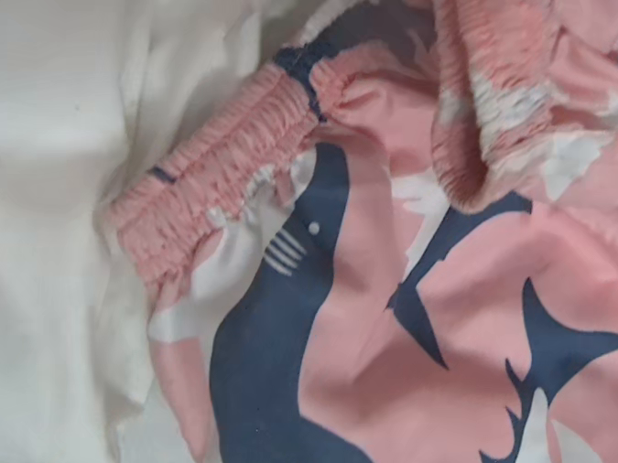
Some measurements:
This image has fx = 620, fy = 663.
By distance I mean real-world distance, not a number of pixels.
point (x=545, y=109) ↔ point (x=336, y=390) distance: 10.2 cm
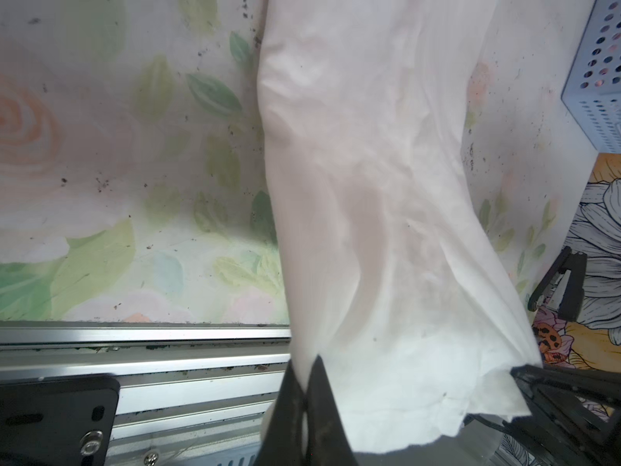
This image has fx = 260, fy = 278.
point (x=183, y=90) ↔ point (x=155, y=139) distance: 3.3 cm
